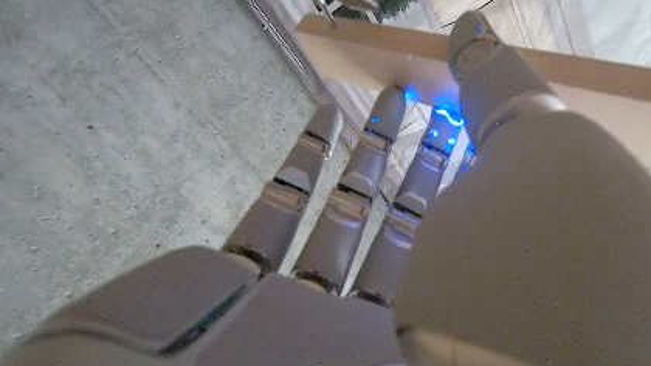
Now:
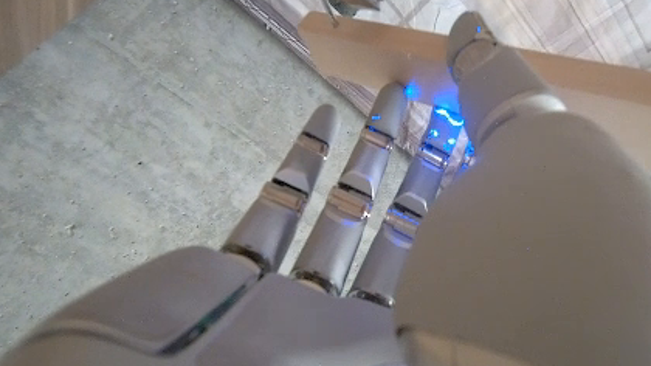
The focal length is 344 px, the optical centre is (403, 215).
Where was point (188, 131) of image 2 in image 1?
[153, 106]
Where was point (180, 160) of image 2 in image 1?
[136, 134]
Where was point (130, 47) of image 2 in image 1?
[114, 7]
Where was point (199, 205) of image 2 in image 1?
[144, 185]
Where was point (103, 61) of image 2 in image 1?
[79, 12]
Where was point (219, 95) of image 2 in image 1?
[197, 79]
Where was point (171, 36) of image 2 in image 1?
[161, 8]
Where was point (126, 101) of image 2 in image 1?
[93, 60]
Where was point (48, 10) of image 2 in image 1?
out of view
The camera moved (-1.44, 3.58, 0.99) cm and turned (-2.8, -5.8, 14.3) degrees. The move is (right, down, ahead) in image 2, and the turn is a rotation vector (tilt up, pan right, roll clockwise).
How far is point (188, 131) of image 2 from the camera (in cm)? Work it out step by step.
In image 1: (153, 106)
Lens distortion: small, but non-square pixels can throw off triangulation
Estimated depth ≈ 53.4 cm
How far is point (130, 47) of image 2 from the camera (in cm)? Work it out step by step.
In image 1: (114, 7)
Lens distortion: small, but non-square pixels can throw off triangulation
Estimated depth ≈ 50.9 cm
